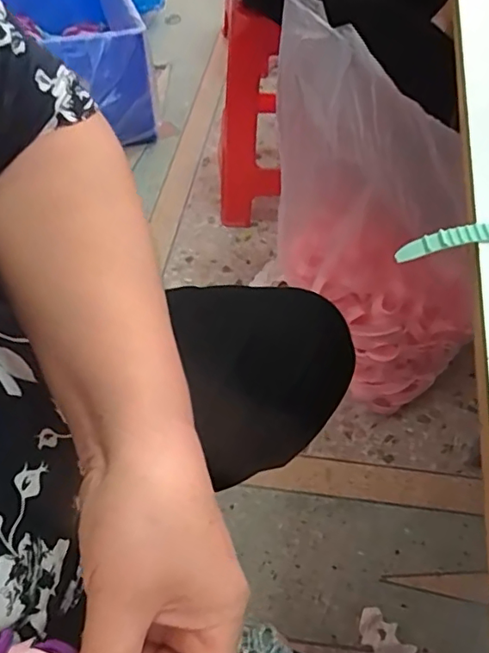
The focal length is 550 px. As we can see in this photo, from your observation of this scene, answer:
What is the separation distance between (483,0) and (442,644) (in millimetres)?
930

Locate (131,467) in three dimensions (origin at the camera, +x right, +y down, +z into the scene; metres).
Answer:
(-0.046, 0.059, 0.225)

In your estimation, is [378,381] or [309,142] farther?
[378,381]

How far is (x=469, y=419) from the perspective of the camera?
1072 millimetres

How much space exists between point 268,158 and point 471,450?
103.9cm

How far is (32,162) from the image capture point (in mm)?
284

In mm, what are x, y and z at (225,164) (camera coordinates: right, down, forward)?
(-38, -389, 1424)

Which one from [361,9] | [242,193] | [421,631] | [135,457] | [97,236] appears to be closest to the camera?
[135,457]

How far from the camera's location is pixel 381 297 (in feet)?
3.360

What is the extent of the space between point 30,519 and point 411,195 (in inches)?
32.25

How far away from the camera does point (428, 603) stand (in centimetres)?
84.9

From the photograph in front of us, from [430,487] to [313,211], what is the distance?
1.837 ft

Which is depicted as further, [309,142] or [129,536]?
[309,142]

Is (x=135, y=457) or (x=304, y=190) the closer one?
(x=135, y=457)

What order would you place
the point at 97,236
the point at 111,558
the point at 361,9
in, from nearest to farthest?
the point at 111,558, the point at 97,236, the point at 361,9

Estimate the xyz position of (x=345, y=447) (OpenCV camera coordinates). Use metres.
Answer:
(0.200, 0.240, 1.036)

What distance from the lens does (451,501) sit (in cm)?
95.7

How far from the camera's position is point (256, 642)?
0.347m

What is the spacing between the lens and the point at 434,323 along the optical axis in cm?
102.9

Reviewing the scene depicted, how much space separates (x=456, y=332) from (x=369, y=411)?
0.754 feet

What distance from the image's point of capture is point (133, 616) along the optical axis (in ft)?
0.655

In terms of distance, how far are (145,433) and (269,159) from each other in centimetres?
153.2

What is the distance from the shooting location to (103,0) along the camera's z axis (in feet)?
5.776
